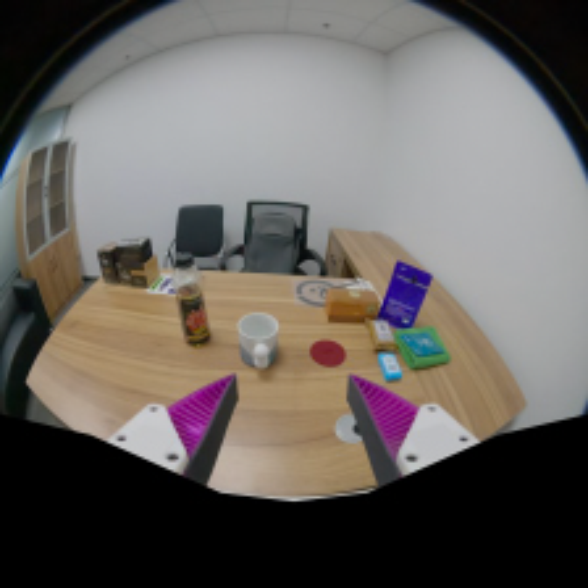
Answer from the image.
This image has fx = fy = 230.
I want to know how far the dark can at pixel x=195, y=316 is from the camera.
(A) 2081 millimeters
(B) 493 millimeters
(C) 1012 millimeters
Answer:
(B)
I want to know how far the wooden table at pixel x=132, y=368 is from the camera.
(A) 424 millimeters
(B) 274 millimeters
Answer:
(A)
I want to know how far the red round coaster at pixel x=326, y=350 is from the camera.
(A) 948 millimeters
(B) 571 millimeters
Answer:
(B)
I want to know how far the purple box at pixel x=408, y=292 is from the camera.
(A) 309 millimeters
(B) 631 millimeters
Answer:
(B)
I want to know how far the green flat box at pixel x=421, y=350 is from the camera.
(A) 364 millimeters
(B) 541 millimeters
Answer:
(B)
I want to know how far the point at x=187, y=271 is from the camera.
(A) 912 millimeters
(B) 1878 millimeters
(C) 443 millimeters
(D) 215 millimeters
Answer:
(C)
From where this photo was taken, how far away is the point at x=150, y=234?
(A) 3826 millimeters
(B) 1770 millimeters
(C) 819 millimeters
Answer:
(B)
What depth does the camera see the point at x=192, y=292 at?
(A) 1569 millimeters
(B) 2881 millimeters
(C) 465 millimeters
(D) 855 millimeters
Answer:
(C)
